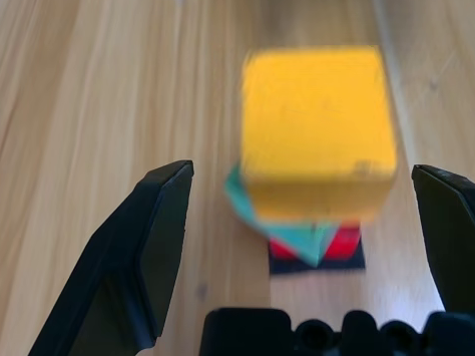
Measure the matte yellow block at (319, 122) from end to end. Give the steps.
True span ≈ 4.9 cm
Edge pixels: (319, 48), (319, 221)
Span in the image = 221 − 48 = 173 px
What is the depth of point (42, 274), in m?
0.21
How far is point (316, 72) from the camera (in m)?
0.11
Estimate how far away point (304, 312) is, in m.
0.20
